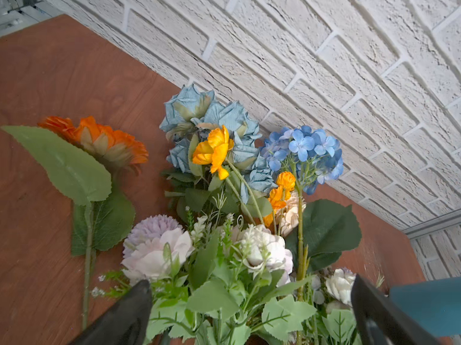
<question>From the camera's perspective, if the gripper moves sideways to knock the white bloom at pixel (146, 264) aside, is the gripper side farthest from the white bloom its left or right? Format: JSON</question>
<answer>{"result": "right"}</answer>
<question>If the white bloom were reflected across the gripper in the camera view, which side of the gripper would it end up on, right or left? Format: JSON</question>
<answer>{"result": "right"}</answer>
